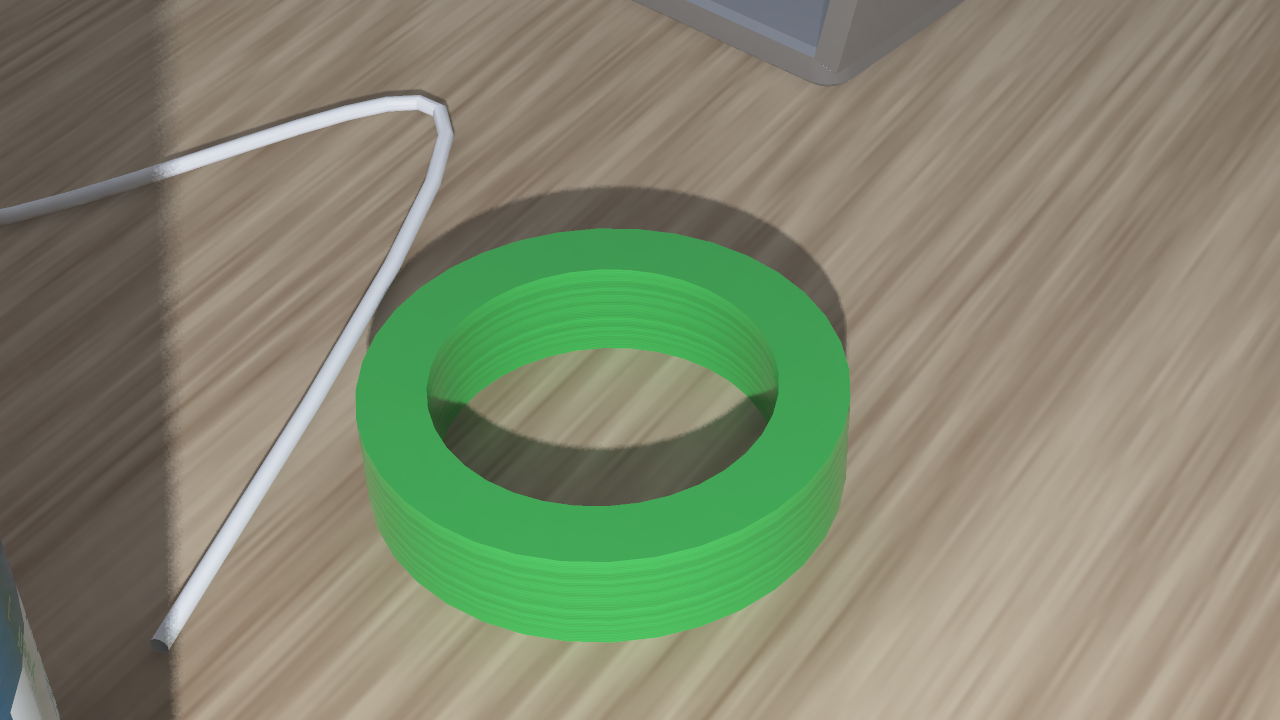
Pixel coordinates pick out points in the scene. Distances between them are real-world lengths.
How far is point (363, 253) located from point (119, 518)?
0.102 m

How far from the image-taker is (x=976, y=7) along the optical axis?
591 millimetres

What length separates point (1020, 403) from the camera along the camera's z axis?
0.465 m

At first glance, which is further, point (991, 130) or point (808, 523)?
point (991, 130)

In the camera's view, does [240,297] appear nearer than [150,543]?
No

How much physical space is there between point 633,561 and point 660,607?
0.050ft

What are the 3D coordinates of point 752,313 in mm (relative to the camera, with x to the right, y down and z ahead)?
(25, -10, 454)

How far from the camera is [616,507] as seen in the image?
410mm

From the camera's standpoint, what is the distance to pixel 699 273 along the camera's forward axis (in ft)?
1.525

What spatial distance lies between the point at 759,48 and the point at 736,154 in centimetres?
4.4

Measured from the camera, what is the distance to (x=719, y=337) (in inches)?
18.37

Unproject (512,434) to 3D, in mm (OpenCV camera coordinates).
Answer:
(-29, 17, 461)

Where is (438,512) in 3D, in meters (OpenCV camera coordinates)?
(-0.041, 0.031, 0.410)

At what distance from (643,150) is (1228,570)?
19.7 centimetres

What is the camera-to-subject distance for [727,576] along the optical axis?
41.1cm

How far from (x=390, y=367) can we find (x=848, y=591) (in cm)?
11.0

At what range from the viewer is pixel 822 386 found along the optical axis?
43.5 cm

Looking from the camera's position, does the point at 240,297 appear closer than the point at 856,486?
No

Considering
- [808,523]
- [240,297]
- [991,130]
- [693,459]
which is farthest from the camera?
[991,130]

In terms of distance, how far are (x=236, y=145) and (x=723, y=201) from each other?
13.2 centimetres

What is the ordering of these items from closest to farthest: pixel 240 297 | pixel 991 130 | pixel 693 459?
pixel 693 459 → pixel 240 297 → pixel 991 130

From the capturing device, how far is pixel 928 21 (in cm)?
58.0

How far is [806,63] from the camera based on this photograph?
1.833 ft
